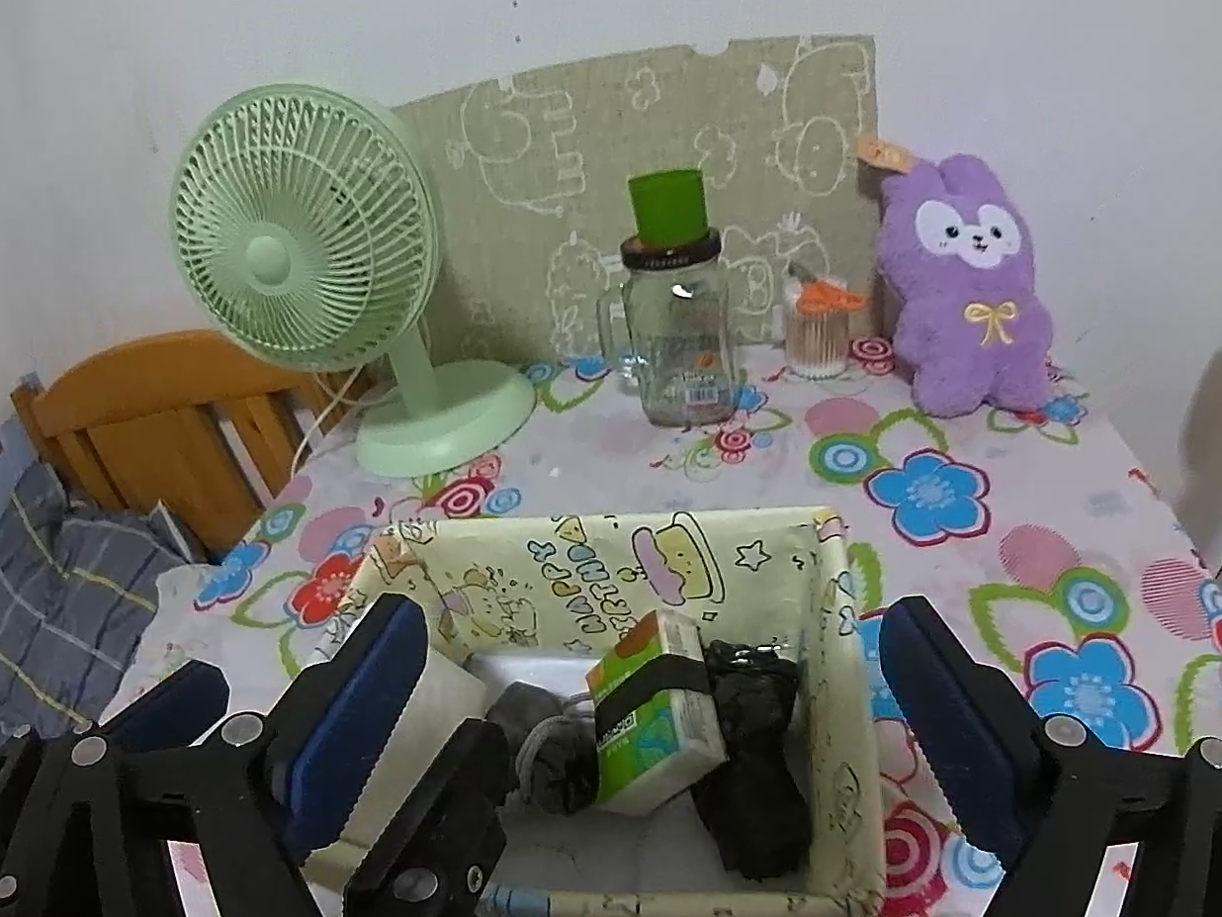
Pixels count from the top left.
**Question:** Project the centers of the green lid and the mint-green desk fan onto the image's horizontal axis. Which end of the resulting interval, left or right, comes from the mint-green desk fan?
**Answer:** Left.

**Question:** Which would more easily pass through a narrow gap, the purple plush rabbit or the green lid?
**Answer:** The green lid.

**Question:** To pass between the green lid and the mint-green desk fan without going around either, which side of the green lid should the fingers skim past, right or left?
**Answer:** Left.

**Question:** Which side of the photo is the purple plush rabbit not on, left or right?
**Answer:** Left.

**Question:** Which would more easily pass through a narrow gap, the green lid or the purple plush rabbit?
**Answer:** The green lid.

